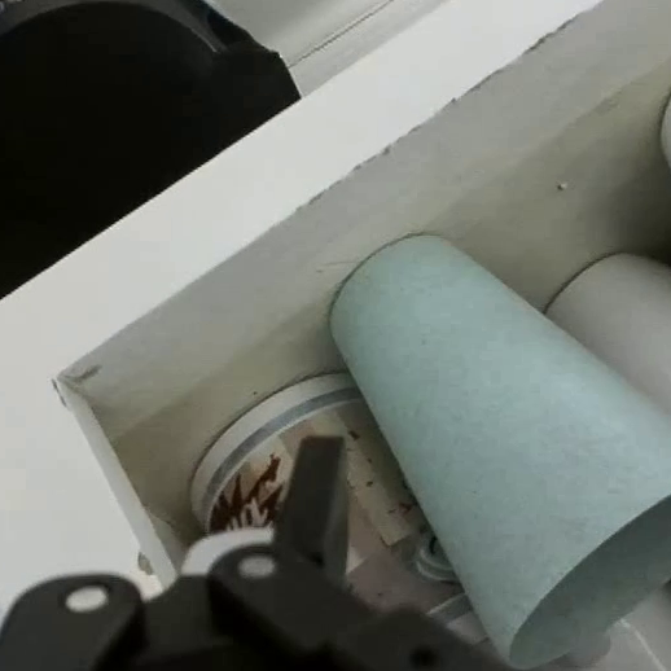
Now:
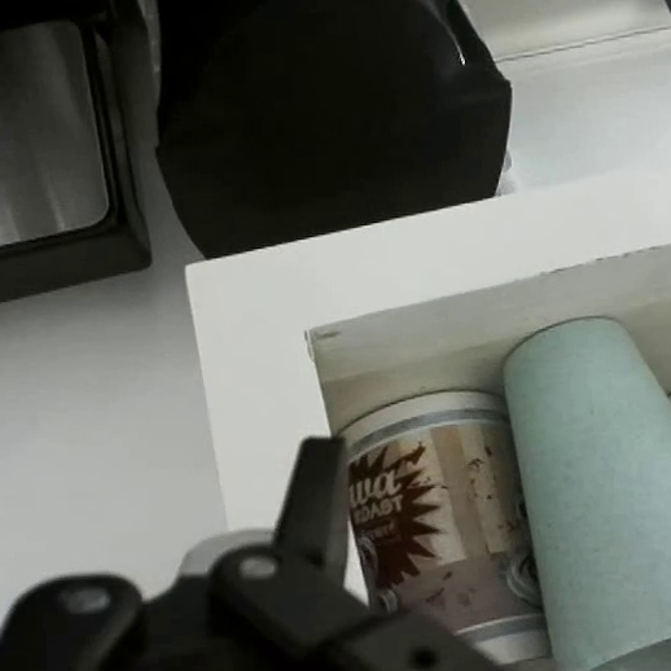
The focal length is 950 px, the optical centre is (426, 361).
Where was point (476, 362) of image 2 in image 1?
[297, 342]
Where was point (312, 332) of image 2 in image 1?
[63, 377]
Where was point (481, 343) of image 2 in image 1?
[286, 319]
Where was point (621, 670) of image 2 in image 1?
[570, 618]
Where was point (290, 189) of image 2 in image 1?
hidden
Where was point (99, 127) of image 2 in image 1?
out of view
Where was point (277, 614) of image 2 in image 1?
on the gripper
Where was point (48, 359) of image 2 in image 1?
out of view
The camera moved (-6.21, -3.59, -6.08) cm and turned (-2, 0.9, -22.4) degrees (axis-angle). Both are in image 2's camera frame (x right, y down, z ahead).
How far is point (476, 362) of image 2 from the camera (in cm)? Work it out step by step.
Match in image 1: (297, 342)
Lens distortion: small
Without the rotation = (297, 342) rotated by (2, -0.9, 22.4) degrees = (305, 259)
Parallax in x = 305 - 476 = -171 px
Pixels from centre = 305 - 426 = -121 px
Depth = (focal length · move right - pixels from centre · move ahead) / parallax = (950 · (-6.21) - (-121) · (-6.08)) / (-171) = (-5899.5 - 735.68) / (-171) = -6635.18 / (-171) = 38.8 cm
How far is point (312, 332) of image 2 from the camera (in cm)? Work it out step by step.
Match in image 1: (63, 377)
Lens distortion: small
Without the rotation = (63, 377) rotated by (2, -0.9, 22.4) degrees = (73, 201)
Parallax in x = 73 - 312 = -239 px
Pixels from centre = 73 - 426 = -353 px
Depth = (focal length · move right - pixels from centre · move ahead) / parallax = (950 · (-6.21) - (-353) · (-6.08)) / (-239) = (-5899.5 - 2146.24) / (-239) = -8045.74 / (-239) = 33.7 cm
